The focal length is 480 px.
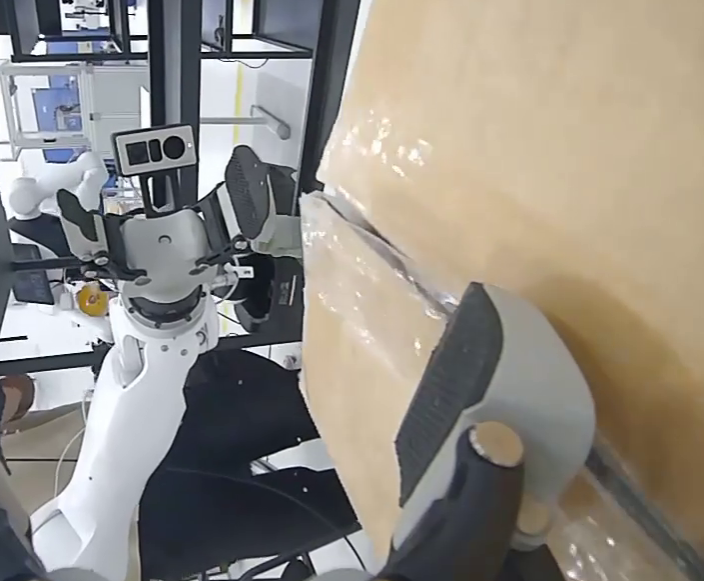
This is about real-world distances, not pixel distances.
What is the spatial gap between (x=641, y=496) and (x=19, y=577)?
0.10 m

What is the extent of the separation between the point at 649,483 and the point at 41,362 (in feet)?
2.53

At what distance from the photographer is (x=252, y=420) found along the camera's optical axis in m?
0.95

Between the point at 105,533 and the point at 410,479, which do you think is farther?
the point at 105,533

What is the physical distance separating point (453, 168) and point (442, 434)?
0.07 m

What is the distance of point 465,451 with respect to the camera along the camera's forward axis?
80 millimetres

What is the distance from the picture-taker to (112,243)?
28.4 centimetres

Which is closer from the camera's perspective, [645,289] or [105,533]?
[645,289]

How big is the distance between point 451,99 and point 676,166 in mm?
57

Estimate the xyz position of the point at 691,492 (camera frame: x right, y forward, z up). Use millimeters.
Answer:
(56, 94, -33)

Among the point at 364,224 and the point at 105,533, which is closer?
the point at 364,224

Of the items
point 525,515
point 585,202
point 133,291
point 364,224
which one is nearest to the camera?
point 525,515

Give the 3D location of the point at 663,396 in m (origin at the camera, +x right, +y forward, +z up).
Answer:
(0.053, 0.096, -0.018)

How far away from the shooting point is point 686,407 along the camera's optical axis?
0.09 metres

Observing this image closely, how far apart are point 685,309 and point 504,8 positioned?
0.07m

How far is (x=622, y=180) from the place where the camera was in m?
0.10

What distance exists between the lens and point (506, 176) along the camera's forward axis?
0.394 ft

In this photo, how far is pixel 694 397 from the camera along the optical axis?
92mm

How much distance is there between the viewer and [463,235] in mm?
132

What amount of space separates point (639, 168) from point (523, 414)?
0.05 meters

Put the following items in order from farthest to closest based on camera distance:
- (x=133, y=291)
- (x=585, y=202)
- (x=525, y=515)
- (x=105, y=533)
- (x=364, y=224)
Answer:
(x=105, y=533)
(x=133, y=291)
(x=364, y=224)
(x=585, y=202)
(x=525, y=515)

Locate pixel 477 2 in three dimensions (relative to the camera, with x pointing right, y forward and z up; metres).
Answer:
(0.031, 0.122, 0.069)

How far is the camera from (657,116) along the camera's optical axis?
9.1cm
